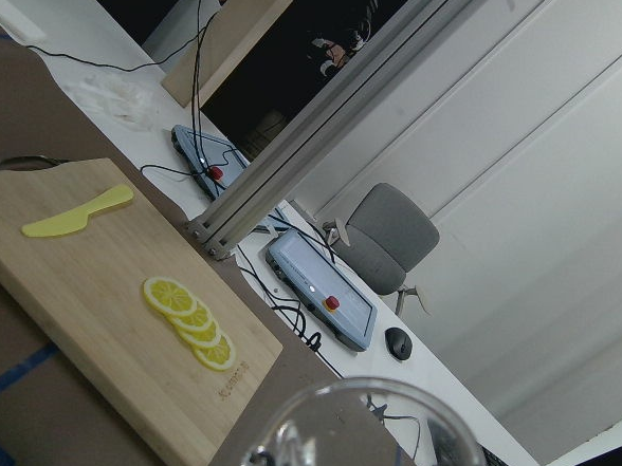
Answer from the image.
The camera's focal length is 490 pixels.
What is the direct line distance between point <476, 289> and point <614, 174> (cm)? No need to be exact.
85 cm

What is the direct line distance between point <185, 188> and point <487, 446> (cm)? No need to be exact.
95 cm

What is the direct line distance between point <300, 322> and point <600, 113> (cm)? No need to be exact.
200 cm

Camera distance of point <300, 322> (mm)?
935 mm

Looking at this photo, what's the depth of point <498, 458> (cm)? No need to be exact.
121 cm

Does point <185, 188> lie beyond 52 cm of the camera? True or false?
true

